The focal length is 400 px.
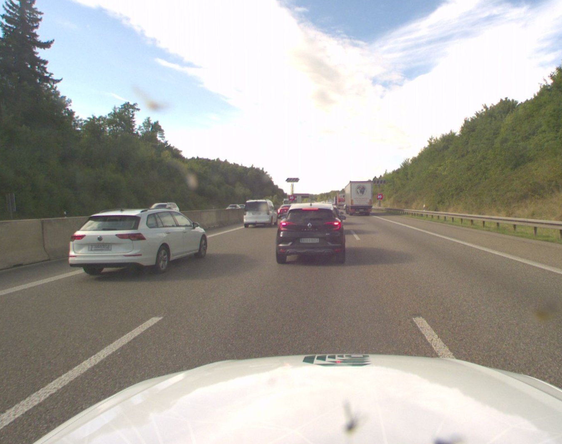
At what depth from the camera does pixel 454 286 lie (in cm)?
697

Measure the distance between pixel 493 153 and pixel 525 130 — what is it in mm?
4047

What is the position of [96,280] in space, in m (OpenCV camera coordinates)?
(-3.66, 1.14, 8.86)

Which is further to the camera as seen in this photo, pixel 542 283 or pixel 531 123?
pixel 531 123

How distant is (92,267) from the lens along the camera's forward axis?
867 centimetres

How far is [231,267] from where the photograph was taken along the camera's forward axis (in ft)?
33.3

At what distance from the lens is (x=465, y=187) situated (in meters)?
39.2

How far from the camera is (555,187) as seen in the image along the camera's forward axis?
22.7m

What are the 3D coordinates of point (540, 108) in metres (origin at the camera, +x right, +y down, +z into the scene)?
(29.41, -12.65, 41.85)

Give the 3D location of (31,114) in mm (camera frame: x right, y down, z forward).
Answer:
(-45566, -19912, 80760)

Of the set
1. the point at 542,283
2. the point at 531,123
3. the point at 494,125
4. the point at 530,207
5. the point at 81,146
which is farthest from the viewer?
the point at 81,146

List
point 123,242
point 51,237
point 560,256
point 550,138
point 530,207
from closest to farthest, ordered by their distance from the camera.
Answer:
point 123,242 → point 560,256 → point 51,237 → point 530,207 → point 550,138

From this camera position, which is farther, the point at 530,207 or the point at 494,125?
the point at 494,125

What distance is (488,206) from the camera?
29.3m

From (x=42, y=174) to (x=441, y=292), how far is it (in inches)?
1987

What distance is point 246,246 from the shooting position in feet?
49.0

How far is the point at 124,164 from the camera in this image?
79857mm

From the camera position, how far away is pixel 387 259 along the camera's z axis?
35.1 ft

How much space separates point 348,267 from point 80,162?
6463 centimetres

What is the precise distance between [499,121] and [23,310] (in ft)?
190

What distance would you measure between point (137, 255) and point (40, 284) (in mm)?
1874

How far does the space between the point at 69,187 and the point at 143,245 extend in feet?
168

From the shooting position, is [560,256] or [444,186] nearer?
[560,256]
